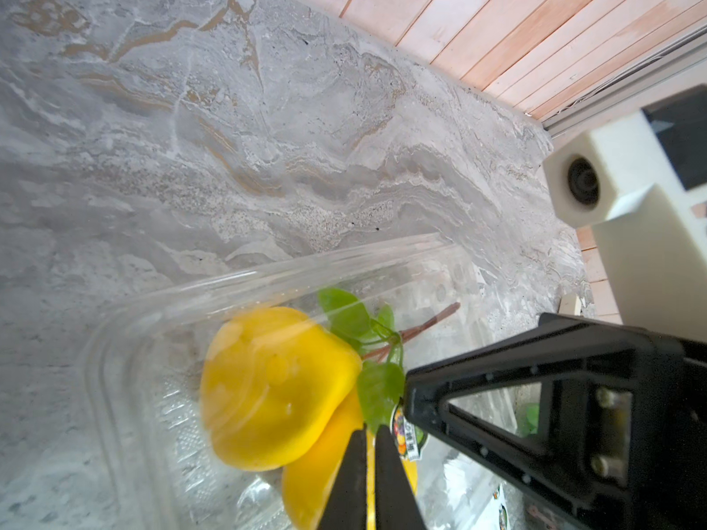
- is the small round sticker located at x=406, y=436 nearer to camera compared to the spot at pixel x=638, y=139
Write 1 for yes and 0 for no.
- 0
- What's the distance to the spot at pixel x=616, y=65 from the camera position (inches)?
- 19.1in, roughly.
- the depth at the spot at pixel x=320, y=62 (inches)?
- Close to 9.1in.
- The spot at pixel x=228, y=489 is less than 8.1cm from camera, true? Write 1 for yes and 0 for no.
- 0
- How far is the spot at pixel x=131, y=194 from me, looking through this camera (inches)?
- It's about 5.6in away.
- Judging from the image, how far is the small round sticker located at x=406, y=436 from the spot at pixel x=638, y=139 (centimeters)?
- The distance is about 12.4cm.
